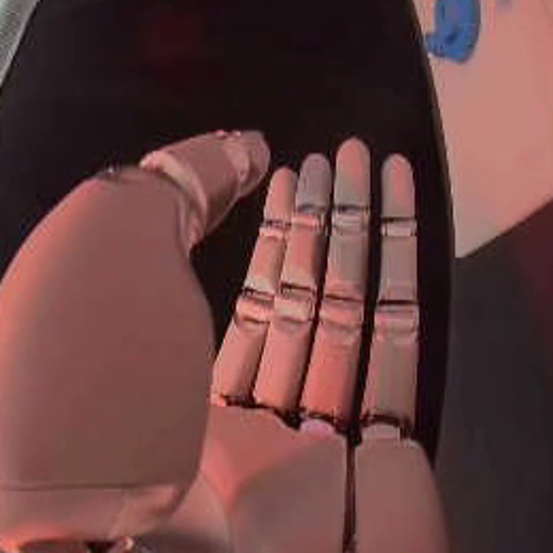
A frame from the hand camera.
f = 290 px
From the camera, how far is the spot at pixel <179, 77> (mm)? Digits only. 697
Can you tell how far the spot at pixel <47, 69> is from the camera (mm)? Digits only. 767
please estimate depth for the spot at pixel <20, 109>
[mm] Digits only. 752
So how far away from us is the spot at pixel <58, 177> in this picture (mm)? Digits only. 687
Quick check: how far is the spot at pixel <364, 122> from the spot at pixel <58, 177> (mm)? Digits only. 888
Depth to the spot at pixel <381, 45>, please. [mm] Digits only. 665
